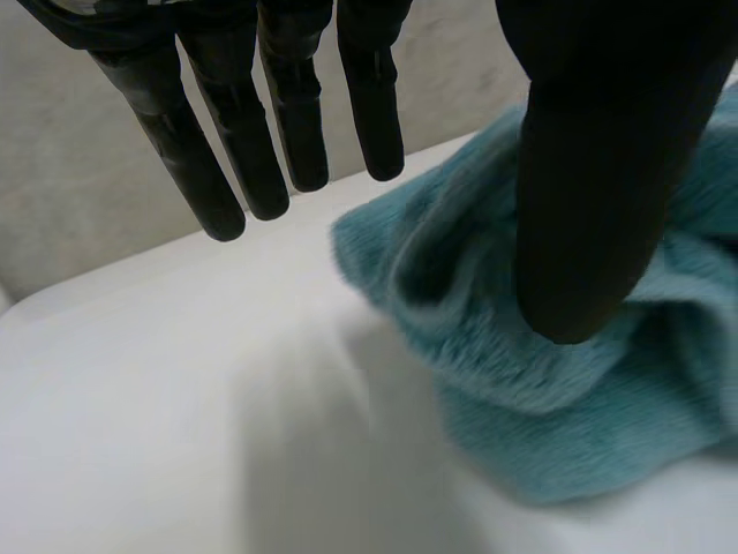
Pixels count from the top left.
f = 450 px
Is the spot at pixel (717, 526) or the spot at pixel (140, 141) the nearer one?
Answer:
spot at pixel (717, 526)
distance camera the spot at pixel (42, 255)
Use inches. Number only.
Answer:
25.0
What's the camera depth reading for the spot at pixel (231, 533) (inches)? Number only.
Answer:
8.1
please estimate depth for the spot at pixel (122, 114)
Use inches. Number only.
Answer:
23.5
Tell me how far into the scene the spot at pixel (471, 19) sits, measured from the camera. Use inches. Number only.
Answer:
26.5
Find the distance between the spot at pixel (331, 170) and the camera. Use inches. Number only.
Answer:
27.4
Find the real distance, not the image one, between the spot at pixel (42, 255) and the spot at pixel (331, 170). Use inches. Number only.
Answer:
17.0
Between the spot at pixel (471, 19) and the spot at pixel (231, 533), how far is it (inches)? Number only.
Answer:
28.5
